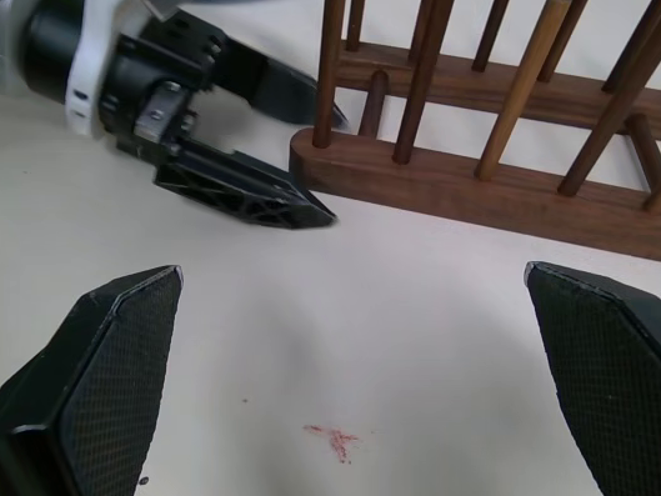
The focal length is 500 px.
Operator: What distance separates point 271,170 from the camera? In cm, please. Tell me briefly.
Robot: Along the camera's viewing axis, point 271,170 is 20.6 centimeters out.
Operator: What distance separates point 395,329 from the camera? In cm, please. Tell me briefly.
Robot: Along the camera's viewing axis, point 395,329 is 19.1 centimeters out.
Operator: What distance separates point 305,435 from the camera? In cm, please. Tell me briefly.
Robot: Along the camera's viewing axis, point 305,435 is 16.1 centimeters out.
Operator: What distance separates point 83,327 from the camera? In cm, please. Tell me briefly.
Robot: Along the camera's viewing axis, point 83,327 is 6.8 centimeters out.
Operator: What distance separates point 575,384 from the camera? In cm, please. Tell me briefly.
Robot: Along the camera's viewing axis, point 575,384 is 8.7 centimeters out.
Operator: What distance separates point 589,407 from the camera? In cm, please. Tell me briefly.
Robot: Along the camera's viewing axis, point 589,407 is 8.2 centimeters out.
